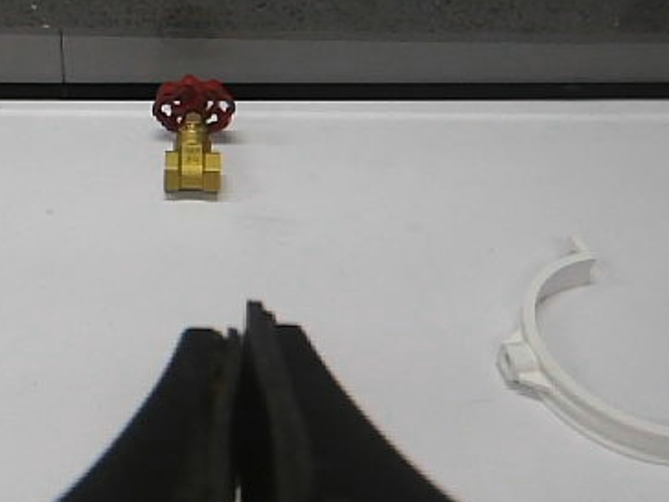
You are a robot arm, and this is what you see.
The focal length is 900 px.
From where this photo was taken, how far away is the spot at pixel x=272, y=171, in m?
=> 0.561 metres
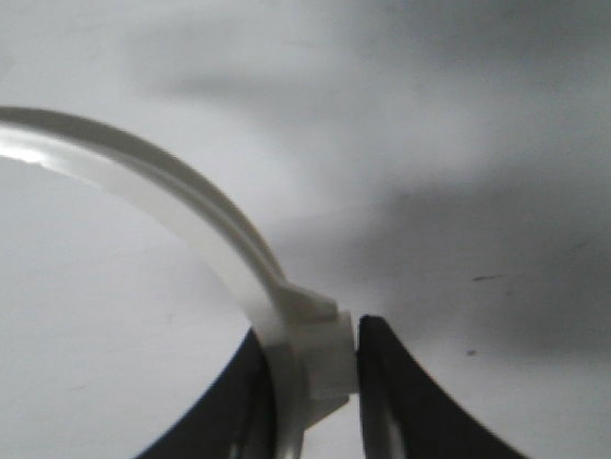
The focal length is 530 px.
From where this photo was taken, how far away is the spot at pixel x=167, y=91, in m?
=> 0.168 metres
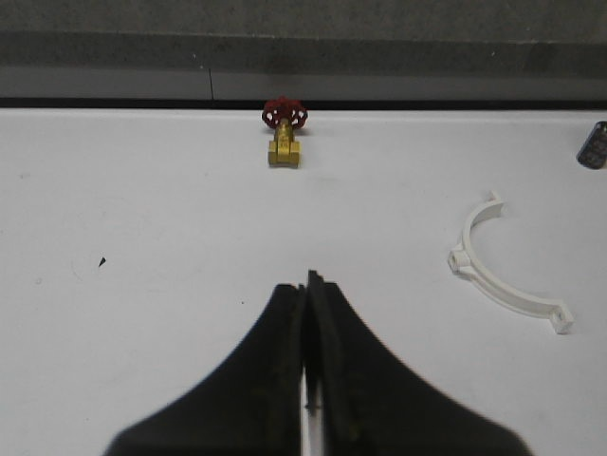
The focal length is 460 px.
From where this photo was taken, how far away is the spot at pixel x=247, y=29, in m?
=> 0.522 metres
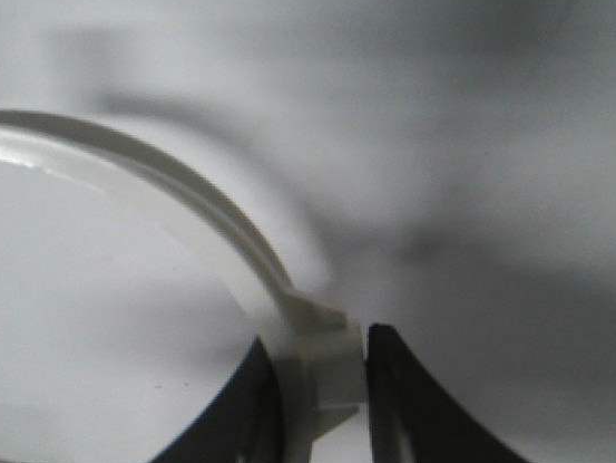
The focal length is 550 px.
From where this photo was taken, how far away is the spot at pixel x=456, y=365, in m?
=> 0.151 metres
